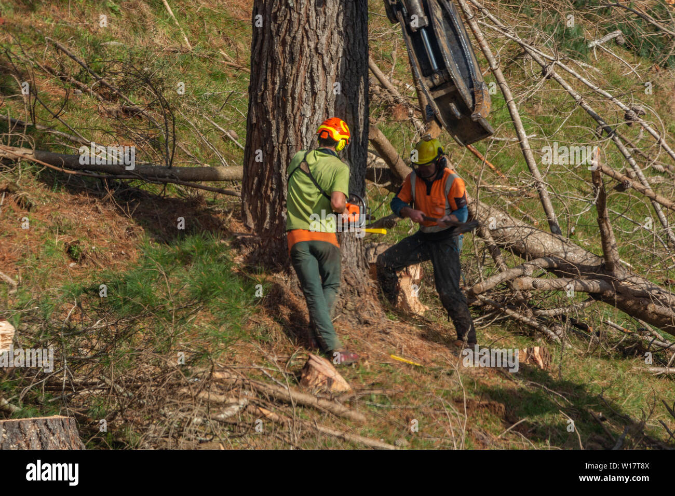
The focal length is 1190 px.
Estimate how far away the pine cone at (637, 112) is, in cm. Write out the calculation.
Edge pixels: (625, 123), (643, 108)
Physical size: about 29.4 cm
Size in the image = sqrt((643 - 625)^2 + (123 - 108)^2) = 23 px
Depth = focal length * physical size / size in the image = 1190 * 29.4 / 23 = 1521.1 cm
